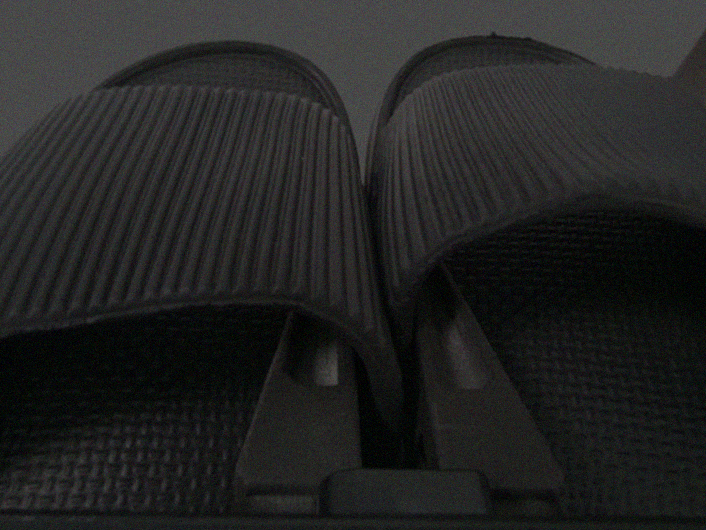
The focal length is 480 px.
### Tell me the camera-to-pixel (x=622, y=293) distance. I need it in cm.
About 11.1 centimeters

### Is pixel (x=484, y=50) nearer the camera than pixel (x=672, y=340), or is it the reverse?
Pixel (x=672, y=340)

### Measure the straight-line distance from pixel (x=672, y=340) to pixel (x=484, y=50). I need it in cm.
About 9.2 centimeters

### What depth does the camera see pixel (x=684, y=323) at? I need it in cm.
About 10.7 centimeters

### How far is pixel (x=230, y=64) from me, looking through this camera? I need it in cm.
About 12.9 centimeters

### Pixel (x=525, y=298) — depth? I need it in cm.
About 10.9 centimeters

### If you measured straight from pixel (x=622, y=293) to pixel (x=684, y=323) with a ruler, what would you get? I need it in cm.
About 1.4 centimeters

